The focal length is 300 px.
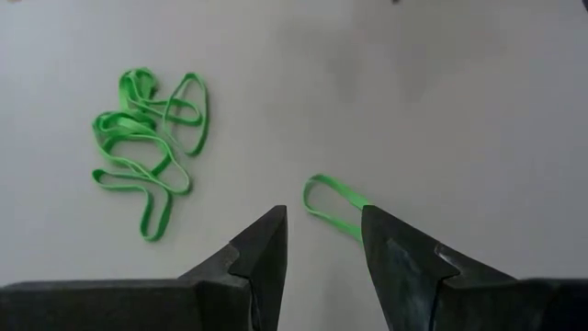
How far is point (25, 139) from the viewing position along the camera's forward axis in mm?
220

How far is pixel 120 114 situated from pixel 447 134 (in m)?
0.238

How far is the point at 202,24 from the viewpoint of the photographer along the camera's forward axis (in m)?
0.281

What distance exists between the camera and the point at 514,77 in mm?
240

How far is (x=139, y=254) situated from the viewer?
0.178 meters

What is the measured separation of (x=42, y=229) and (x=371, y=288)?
20.6 centimetres

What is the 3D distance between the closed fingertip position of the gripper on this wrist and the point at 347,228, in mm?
77

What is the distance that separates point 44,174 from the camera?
0.206 m

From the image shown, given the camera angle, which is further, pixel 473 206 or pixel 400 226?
pixel 473 206

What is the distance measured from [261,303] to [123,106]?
217 millimetres

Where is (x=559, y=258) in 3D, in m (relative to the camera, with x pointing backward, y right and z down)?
(-0.171, 0.152, 0.052)

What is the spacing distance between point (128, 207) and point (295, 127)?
0.125m

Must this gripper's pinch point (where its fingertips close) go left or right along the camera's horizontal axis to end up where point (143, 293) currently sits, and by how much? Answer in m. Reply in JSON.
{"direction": "left", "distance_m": 0.028}

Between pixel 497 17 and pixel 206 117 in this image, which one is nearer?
pixel 206 117

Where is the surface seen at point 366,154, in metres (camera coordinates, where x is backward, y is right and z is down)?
(-0.207, 0.048, -0.010)

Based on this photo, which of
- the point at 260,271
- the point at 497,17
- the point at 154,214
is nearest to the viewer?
the point at 260,271

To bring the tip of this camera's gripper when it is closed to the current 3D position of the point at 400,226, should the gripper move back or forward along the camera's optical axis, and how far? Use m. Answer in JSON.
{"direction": "back", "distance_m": 0.024}

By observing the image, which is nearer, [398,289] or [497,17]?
[398,289]

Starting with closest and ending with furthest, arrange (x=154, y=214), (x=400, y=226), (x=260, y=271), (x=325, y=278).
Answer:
(x=260, y=271) < (x=400, y=226) < (x=325, y=278) < (x=154, y=214)

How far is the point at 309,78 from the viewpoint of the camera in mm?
244

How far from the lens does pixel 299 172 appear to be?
0.202m

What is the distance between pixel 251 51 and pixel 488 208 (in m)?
0.218

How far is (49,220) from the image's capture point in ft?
0.621

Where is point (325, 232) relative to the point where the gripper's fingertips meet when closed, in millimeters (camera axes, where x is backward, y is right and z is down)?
(-72, 8, 20)

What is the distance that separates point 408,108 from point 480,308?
7.89 inches

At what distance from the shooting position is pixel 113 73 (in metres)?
0.253

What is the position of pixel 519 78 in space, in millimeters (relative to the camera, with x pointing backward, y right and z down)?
(-240, 181, -73)
